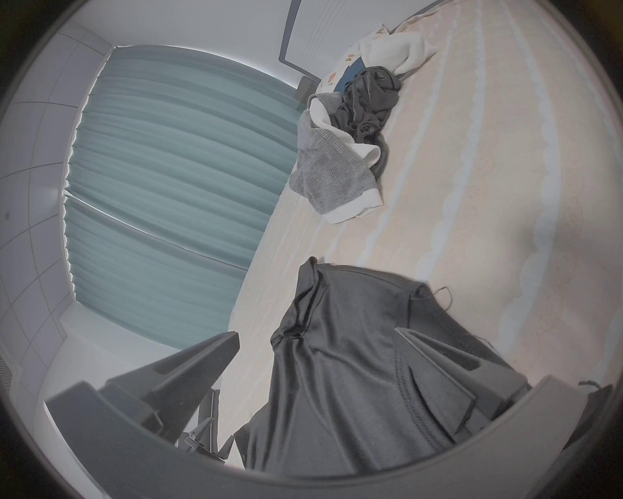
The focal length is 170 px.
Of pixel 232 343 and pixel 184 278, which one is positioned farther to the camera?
pixel 184 278

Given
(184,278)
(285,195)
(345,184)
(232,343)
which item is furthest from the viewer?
(184,278)

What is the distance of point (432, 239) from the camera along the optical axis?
125 millimetres

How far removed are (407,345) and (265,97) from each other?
69.28 inches

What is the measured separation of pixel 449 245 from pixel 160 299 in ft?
7.579

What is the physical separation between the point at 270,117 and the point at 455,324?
167.6cm

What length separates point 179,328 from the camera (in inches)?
64.90

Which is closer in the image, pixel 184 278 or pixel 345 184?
pixel 345 184

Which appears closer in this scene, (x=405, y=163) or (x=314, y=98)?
(x=405, y=163)

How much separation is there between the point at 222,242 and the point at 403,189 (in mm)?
1594

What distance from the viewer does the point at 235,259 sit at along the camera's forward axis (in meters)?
1.567

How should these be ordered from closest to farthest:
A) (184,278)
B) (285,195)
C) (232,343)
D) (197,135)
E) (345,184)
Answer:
(232,343), (345,184), (285,195), (197,135), (184,278)

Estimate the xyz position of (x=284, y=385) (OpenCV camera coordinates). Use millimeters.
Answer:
(-39, 198, 203)

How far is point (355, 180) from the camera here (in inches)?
8.50

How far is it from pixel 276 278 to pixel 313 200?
0.268m

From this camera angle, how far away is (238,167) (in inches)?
49.97

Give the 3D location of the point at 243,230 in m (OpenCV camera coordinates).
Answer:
(-0.630, -0.168, 1.486)

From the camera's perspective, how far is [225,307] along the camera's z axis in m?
1.751

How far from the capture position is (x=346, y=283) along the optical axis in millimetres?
193

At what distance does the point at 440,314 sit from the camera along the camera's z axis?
9.4 cm

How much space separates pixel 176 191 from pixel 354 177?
63.03 inches

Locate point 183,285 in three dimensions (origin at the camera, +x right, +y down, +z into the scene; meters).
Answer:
(-1.350, 0.378, 1.487)

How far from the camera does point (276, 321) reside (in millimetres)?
365
